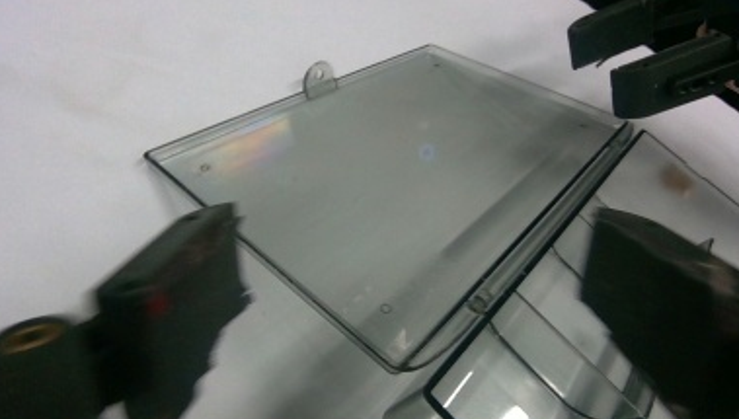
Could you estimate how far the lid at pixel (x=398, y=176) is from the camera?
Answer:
Around 19.8 cm.
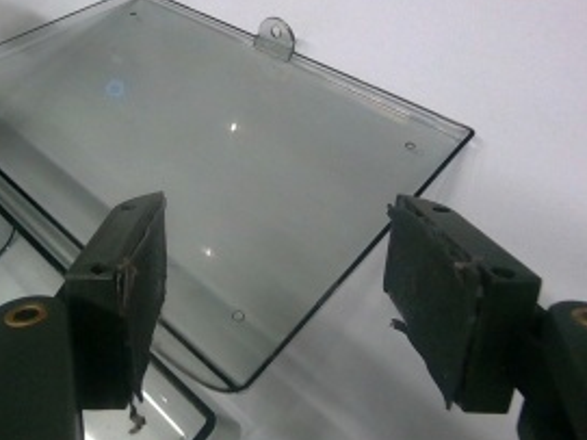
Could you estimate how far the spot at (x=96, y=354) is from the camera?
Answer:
Around 6.8 cm.
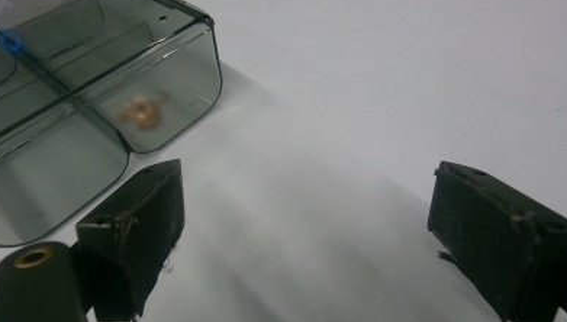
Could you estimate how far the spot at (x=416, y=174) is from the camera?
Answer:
Around 14.8 cm.
